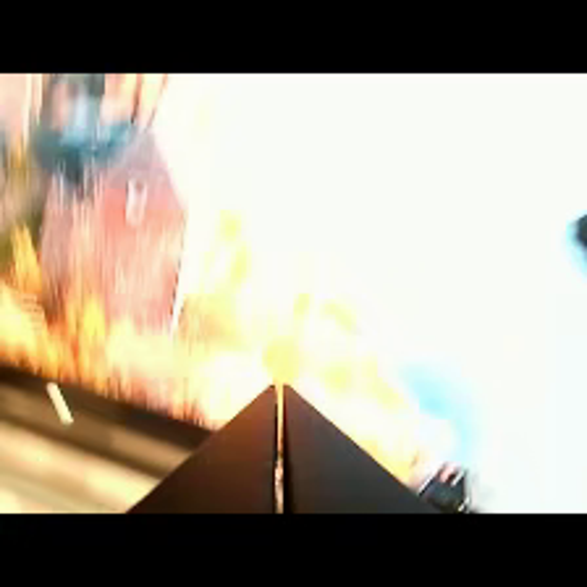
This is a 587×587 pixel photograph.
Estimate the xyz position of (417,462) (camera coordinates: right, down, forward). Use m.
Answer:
(0.093, 0.079, 0.346)

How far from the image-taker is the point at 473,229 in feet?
1.02

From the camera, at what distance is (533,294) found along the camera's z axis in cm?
30.8

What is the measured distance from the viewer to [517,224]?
0.997 ft

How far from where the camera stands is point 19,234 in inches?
15.93

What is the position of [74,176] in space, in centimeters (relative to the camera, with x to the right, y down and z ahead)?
(-11.6, -9.5, 38.3)

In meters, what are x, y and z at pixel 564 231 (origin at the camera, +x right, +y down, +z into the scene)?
(0.153, -0.046, 0.298)

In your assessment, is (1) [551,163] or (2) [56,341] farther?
(2) [56,341]

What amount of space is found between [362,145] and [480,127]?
0.194 feet

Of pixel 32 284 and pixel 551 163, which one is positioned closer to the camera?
pixel 551 163

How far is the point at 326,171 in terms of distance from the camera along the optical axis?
1.084ft

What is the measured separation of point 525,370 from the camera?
317 mm

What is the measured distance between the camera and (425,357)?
1.092 ft

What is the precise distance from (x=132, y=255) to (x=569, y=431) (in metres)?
0.27

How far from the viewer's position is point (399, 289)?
0.33 metres

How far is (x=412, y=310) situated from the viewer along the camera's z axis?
12.99 inches

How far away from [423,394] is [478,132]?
14.2 centimetres

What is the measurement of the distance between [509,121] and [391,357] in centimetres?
13.5

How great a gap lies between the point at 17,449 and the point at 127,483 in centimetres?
9.1
